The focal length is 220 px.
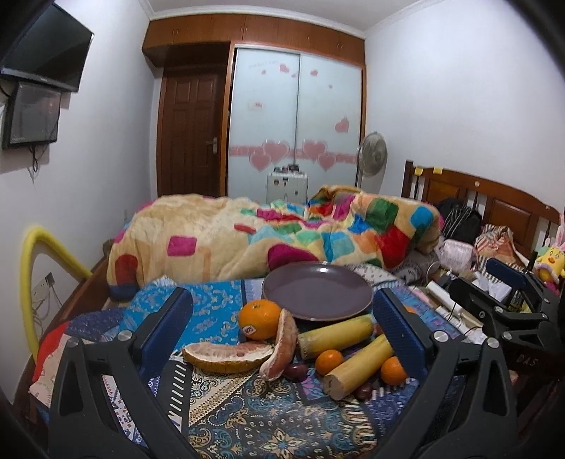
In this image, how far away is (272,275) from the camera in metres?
0.406

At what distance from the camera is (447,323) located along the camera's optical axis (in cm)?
26.3

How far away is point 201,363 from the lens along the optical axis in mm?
196

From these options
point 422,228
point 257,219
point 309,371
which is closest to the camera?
point 309,371

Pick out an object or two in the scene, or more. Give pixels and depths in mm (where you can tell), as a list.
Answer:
- patterned cloth (247,417)
- purple plate (317,292): 375 mm
- large orange (260,319): 253 mm

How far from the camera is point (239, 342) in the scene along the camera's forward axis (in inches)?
10.14

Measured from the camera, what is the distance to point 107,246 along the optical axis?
1.319 m

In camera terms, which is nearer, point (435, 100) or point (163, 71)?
point (435, 100)

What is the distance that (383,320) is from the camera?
9.7cm

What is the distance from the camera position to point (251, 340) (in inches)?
10.24

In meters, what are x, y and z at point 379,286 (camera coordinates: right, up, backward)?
(0.191, -0.115, -0.390)

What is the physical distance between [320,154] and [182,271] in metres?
1.978

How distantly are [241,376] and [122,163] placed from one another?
2165mm

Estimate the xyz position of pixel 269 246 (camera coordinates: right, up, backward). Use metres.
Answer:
(-0.038, -0.051, -0.594)

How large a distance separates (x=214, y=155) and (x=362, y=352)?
104.88 inches

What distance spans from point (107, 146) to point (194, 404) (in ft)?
6.328

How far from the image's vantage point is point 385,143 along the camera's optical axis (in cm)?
179.5

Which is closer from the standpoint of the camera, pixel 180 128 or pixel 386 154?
pixel 386 154
